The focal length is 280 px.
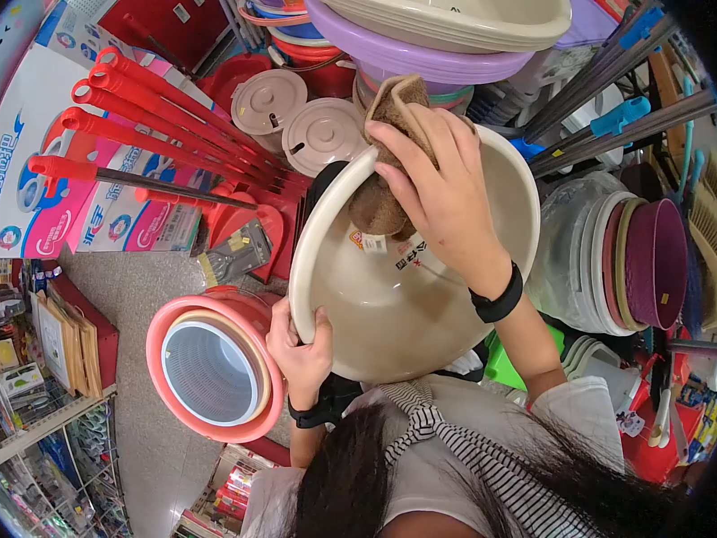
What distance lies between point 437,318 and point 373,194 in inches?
10.63

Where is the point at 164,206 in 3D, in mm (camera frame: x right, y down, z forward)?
(-518, -169, 591)

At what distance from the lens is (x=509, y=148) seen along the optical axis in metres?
0.238

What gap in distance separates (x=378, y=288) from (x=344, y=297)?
0.184ft

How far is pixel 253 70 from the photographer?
72.7cm

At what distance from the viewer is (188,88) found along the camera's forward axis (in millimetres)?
397

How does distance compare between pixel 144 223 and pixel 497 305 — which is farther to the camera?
pixel 144 223

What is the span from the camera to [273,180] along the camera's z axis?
2.624 feet

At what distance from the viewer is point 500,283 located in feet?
0.722

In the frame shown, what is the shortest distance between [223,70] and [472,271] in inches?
40.52

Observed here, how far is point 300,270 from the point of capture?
23.5 centimetres

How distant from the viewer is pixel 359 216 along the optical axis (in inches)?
10.60

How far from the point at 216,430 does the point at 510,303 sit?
61.7 centimetres

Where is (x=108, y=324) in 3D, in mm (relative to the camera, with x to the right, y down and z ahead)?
(-1144, 268, 851)

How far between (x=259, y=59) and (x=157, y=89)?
0.697 meters

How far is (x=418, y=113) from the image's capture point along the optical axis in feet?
0.552

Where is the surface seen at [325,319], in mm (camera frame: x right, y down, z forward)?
(-34, 53, 283)

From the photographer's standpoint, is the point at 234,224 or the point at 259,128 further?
the point at 234,224

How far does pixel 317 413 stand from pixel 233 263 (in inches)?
26.97

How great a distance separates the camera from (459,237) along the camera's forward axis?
197 millimetres

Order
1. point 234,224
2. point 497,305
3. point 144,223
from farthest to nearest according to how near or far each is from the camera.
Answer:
point 234,224 > point 144,223 > point 497,305

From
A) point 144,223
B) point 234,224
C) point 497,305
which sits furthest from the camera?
point 234,224

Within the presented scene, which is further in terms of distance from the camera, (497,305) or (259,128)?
(259,128)
